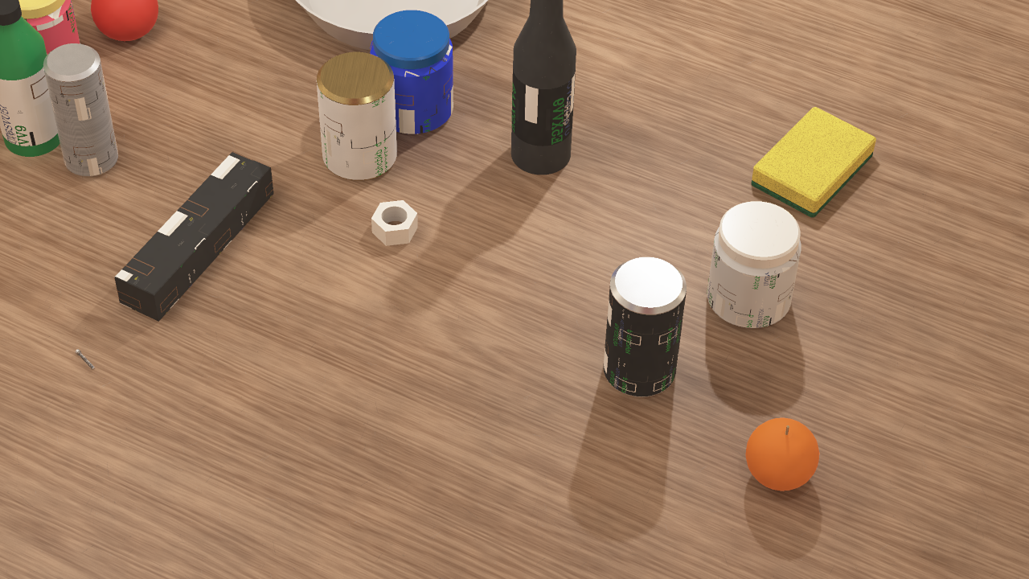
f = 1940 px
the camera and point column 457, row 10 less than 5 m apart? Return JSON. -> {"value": true}
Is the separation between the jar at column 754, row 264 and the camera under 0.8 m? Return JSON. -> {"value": false}
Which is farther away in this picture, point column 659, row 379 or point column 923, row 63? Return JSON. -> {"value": "point column 923, row 63"}
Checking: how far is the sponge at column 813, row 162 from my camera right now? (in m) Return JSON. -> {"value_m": 1.91}
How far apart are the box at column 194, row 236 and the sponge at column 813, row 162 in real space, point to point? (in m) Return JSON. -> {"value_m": 0.61}
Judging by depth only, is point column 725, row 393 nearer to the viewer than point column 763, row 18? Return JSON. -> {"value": true}
